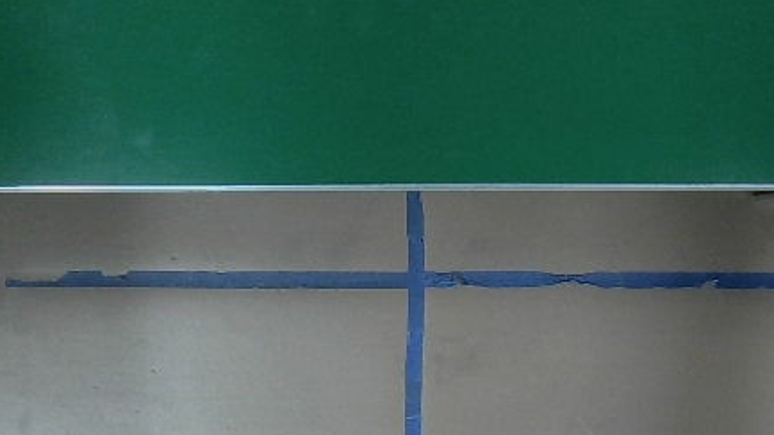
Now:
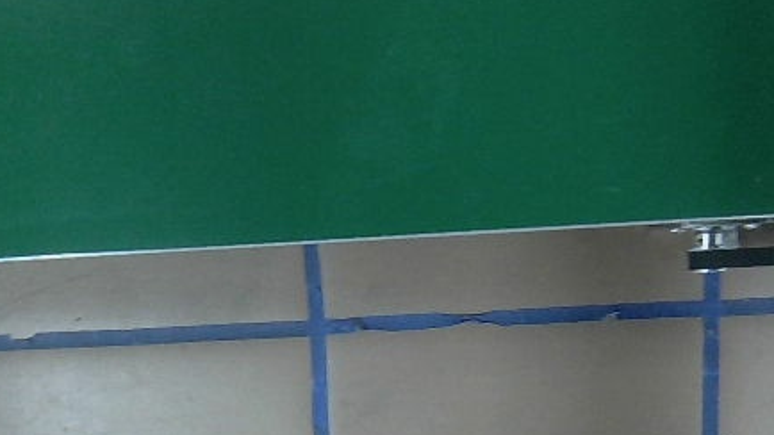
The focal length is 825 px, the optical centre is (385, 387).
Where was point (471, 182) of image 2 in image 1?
[603, 135]
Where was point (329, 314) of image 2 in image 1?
[429, 267]
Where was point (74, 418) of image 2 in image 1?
[163, 359]
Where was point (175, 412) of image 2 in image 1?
[267, 359]
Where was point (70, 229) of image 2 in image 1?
[194, 159]
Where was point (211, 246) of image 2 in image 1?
[336, 186]
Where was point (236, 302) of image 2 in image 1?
[336, 250]
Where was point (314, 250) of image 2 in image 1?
[418, 200]
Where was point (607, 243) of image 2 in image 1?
[712, 210]
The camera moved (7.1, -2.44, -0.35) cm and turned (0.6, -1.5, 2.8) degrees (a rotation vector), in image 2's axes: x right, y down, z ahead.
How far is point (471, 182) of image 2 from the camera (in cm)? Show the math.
Same point in image 1: (603, 135)
Lens distortion: small
Without the rotation = (603, 135) rotated by (-0.6, 1.5, -2.8) degrees = (613, 132)
Disparity in x = 613 − 471 = 142 px
Pixels from centre = 613 − 385 = 228 px
Depth = (focal length × move right − pixels from centre × move ahead) / disparity = (825 × 7.1 − 228 × (-0.35)) / 142 = (5857.5 − (-79.8)) / 142 = 5937.3 / 142 = 41.8 cm
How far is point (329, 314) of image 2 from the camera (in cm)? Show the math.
Same point in image 1: (429, 267)
Lens distortion: small
Without the rotation = (429, 267) rotated by (-0.6, 1.5, -2.8) degrees = (445, 273)
Disparity in x = 445 − 329 = 116 px
Pixels from centre = 445 − 385 = 60 px
Depth = (focal length × move right − pixels from centre × move ahead) / disparity = (825 × 7.1 − 60 × (-0.35)) / 116 = (5857.5 − (-21)) / 116 = 5878.5 / 116 = 50.7 cm
